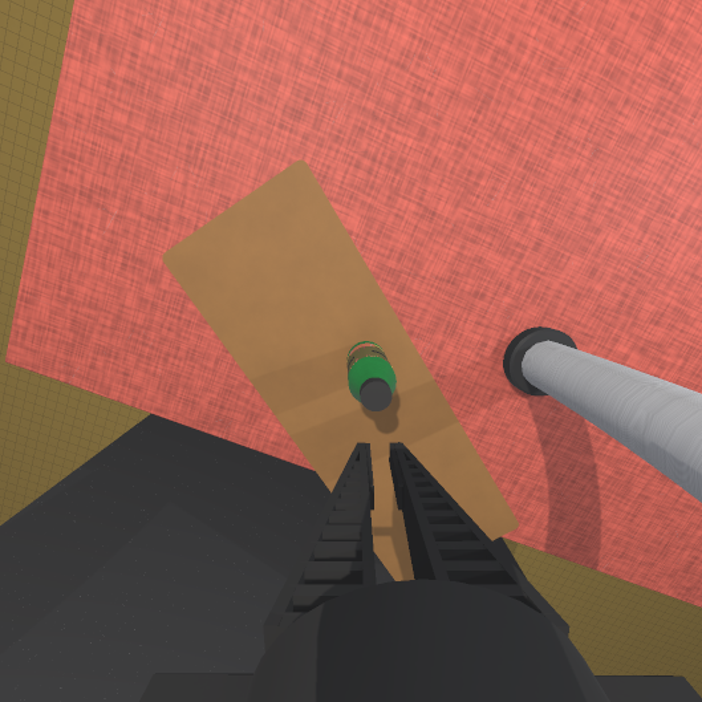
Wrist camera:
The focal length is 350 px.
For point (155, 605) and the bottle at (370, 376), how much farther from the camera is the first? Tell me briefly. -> The difference in camera distance, point (155, 605) minus the bottle at (370, 376), is 0.216 m.
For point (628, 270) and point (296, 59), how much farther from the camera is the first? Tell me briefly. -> The difference in camera distance, point (628, 270) minus point (296, 59), is 0.060 m.
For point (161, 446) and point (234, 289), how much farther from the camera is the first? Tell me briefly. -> The difference in camera distance, point (161, 446) minus point (234, 289), is 0.484 m.
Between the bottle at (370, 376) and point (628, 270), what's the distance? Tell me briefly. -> The direct distance between the bottle at (370, 376) and point (628, 270) works out to 0.371 m.
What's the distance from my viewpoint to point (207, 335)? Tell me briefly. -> Point (207, 335) lies at roughly 0.450 m from the camera.
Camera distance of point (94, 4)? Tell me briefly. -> Point (94, 4) lies at roughly 0.370 m from the camera.
